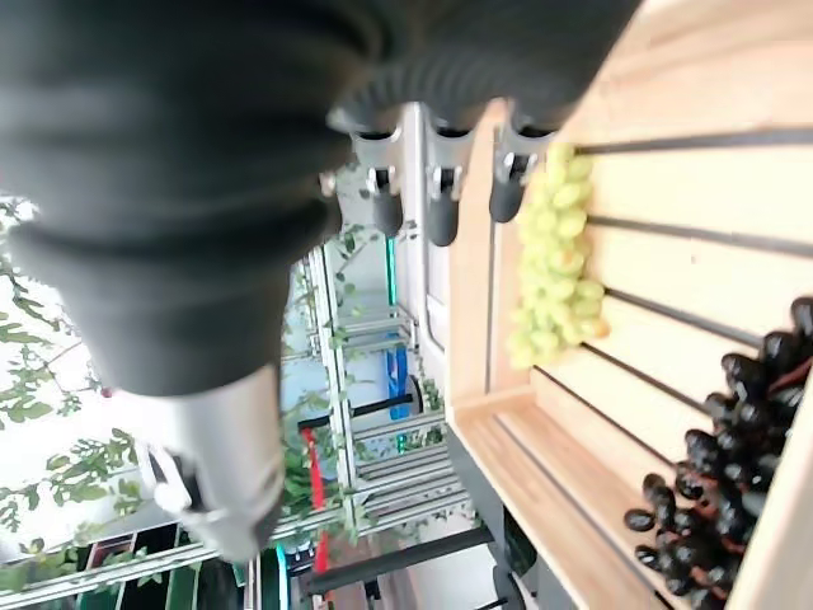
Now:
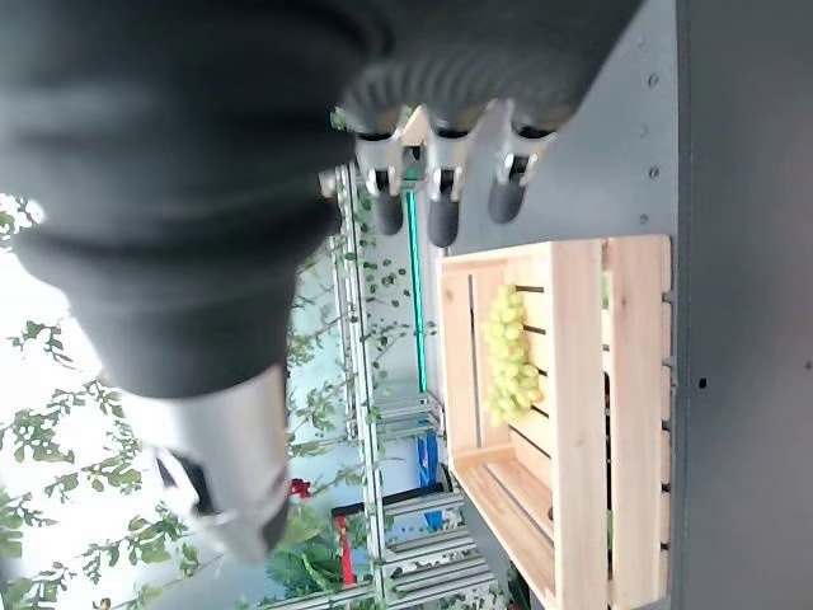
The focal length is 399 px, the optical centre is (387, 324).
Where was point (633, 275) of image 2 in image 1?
out of view
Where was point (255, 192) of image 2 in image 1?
on the gripper
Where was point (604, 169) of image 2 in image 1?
out of view
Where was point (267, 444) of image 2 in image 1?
on the gripper
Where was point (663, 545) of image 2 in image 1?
out of view
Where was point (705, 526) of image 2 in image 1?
out of view
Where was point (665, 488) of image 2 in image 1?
out of view
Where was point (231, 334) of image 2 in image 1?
on the gripper
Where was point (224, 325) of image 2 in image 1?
on the gripper
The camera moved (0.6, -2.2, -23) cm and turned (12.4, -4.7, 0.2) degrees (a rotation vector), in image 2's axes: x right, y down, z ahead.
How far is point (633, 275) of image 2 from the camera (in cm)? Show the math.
In image 1: out of view, so can't triangulate
Depth by eye ~ 34.8 cm
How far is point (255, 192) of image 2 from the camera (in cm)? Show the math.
In image 1: it moves with the camera, so can't triangulate
Depth by eye ~ 5.1 cm
